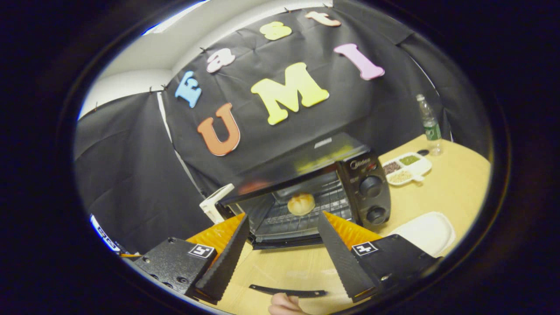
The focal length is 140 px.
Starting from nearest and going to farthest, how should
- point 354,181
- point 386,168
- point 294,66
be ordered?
point 354,181, point 386,168, point 294,66

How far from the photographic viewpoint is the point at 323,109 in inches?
23.94

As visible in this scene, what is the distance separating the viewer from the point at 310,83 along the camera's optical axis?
1.961 ft

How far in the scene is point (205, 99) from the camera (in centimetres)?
75.1

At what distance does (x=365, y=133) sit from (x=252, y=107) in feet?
1.993

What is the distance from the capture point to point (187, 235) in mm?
644

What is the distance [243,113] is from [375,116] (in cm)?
70.0

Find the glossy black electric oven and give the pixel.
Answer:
(326, 183)

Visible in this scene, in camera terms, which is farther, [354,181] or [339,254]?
[354,181]

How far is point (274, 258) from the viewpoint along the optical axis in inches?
9.88

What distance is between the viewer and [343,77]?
1.729 ft

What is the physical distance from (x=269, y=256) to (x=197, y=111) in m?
0.999

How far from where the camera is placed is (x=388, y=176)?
319 millimetres

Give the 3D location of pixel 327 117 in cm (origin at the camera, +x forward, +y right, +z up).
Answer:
(61.3, 21.5, 23.3)

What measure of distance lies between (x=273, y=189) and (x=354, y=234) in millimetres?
146

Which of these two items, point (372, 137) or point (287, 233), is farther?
point (372, 137)

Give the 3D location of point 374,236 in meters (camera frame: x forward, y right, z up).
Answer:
(0.078, 0.076, -0.071)

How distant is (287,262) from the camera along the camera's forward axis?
228 millimetres

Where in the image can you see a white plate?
[424,232]
